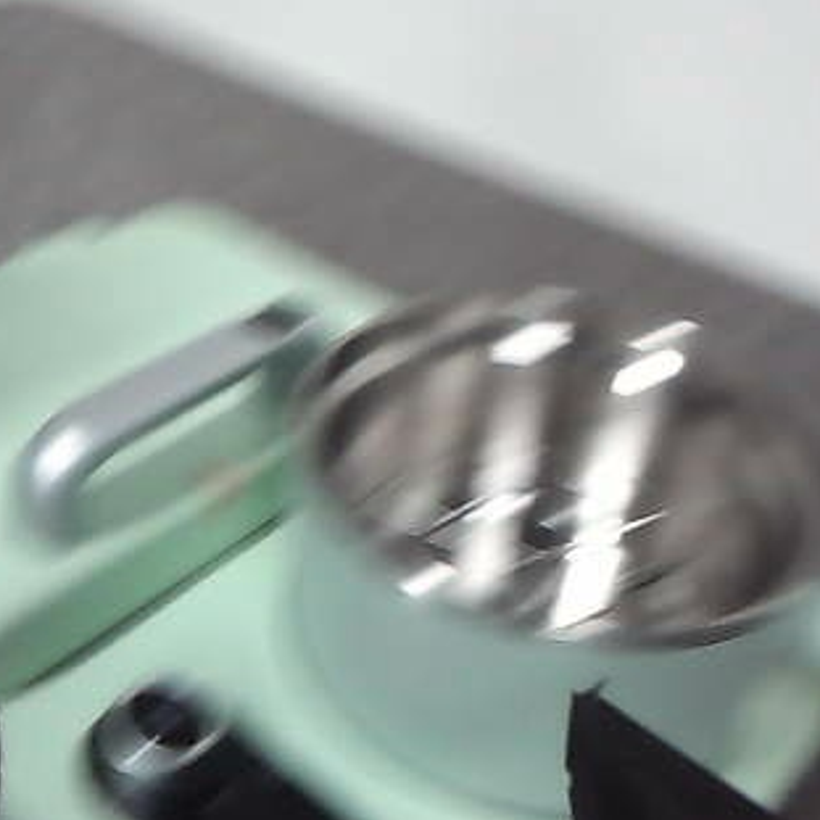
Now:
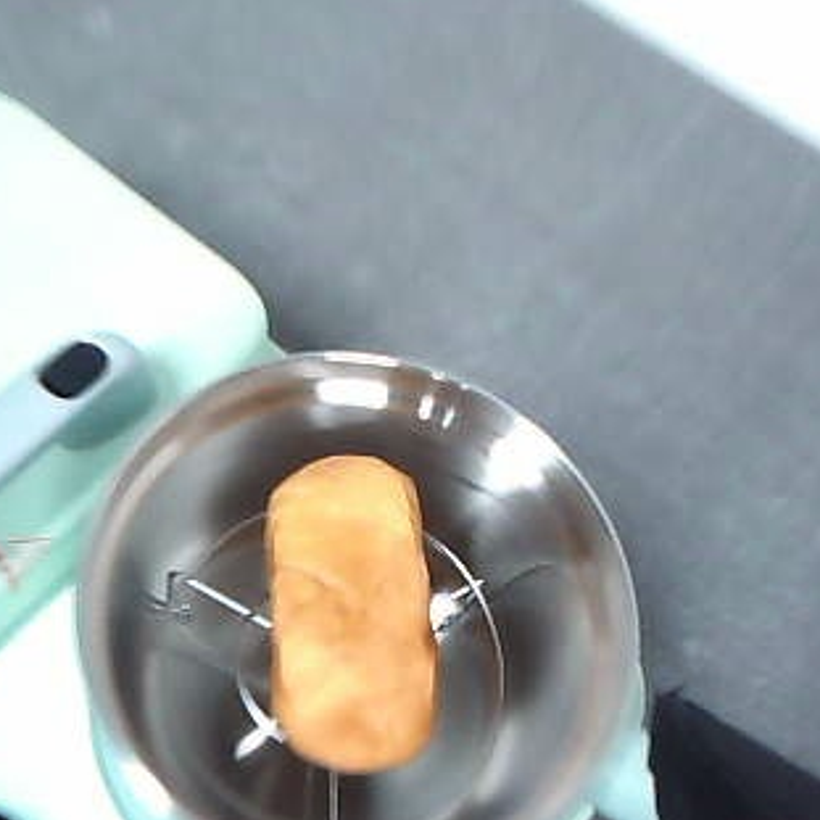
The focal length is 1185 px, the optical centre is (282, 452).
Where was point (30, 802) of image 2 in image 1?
[231, 686]
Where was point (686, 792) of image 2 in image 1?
on the gripper
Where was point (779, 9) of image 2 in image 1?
out of view
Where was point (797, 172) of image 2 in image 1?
out of view
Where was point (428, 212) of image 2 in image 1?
hidden
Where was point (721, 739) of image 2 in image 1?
on the gripper
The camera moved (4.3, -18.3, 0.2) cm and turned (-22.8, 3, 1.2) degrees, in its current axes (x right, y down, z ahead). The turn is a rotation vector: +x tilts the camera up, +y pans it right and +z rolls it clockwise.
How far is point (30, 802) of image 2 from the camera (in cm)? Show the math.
Match in image 1: (231, 686)
Lens distortion: small
Without the rotation = (231, 686) rotated by (22.8, -3, -1.2) degrees = (168, 210)
Disparity in y = 210 - 802 = -592 px
Pixels from centre = 210 - 452 = -242 px
Depth = (focal length * move down - pixels from centre * move ahead) / disparity = (1185 * (-18.3) - (-242) * 0.2) / (-592) = (-21685.5 - (-48.4)) / (-592) = -21637.1 / (-592) = 36.5 cm
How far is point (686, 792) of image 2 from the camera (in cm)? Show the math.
Match in image 1: it moves with the camera, so can't triangulate
Estimated depth: about 11.0 cm
